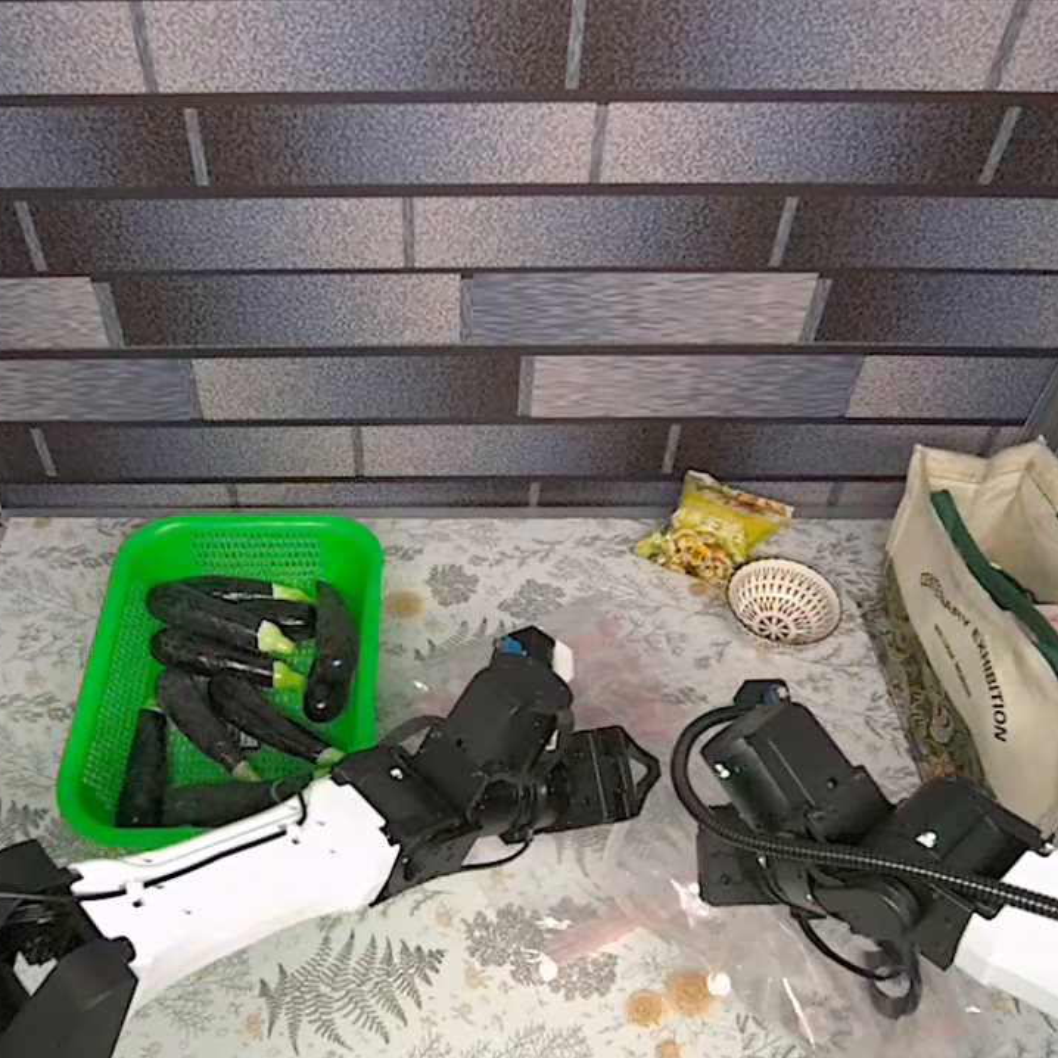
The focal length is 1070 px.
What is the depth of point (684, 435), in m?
1.202
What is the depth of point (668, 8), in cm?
86.4
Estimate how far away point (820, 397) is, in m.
1.166
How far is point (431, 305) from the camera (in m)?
1.076
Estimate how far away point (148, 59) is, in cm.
88.4
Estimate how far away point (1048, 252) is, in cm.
102.4
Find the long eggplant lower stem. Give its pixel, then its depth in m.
(201, 656), 1.056 m
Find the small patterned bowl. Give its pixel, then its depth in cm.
(780, 597), 113.3 cm
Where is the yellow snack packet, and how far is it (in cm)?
(713, 528), 116.2 cm
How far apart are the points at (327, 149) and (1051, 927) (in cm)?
81.2
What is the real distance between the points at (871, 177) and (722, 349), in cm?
21.2
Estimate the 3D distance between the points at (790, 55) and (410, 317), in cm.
41.0
